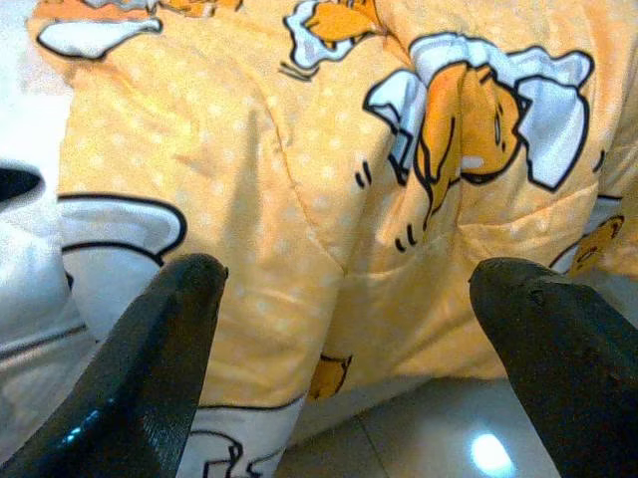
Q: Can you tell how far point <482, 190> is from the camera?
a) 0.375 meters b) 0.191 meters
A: a)
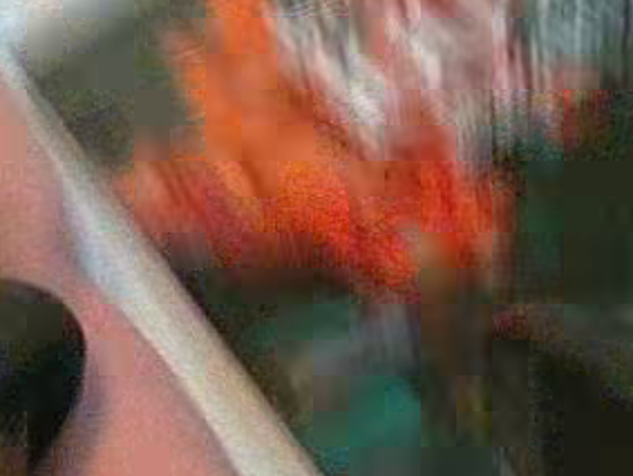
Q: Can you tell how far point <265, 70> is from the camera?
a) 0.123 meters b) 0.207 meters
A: b)
